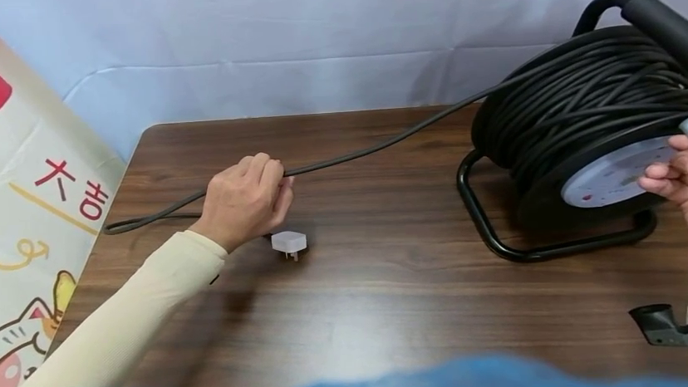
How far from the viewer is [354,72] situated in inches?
26.56

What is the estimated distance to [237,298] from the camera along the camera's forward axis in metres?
0.570

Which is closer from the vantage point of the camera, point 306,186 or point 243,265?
point 243,265

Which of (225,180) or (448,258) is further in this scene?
(448,258)

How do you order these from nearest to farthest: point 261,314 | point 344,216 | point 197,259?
point 197,259 → point 261,314 → point 344,216

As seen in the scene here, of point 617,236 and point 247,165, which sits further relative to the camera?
point 617,236

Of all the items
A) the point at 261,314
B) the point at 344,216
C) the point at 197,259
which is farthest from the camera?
the point at 344,216

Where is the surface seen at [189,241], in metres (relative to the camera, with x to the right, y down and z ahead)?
(-0.175, 0.060, 0.442)

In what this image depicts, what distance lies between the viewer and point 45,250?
571mm

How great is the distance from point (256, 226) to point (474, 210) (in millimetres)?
329

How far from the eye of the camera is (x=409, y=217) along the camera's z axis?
0.625m

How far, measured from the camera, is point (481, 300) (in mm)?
534

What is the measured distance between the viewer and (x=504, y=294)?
535 millimetres

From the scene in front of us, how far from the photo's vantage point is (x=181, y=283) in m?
0.408

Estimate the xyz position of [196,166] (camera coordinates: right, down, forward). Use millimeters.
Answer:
(-286, -59, 751)

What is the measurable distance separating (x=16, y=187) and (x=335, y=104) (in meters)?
0.533

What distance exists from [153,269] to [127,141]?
50.5cm

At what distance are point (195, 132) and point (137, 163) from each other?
0.131 metres

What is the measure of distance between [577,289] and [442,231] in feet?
0.604

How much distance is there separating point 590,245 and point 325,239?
0.368m

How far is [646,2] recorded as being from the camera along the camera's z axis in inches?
14.37

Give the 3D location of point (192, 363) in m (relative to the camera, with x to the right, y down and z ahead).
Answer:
(-0.199, 0.249, 0.514)

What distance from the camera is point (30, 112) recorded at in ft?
1.837
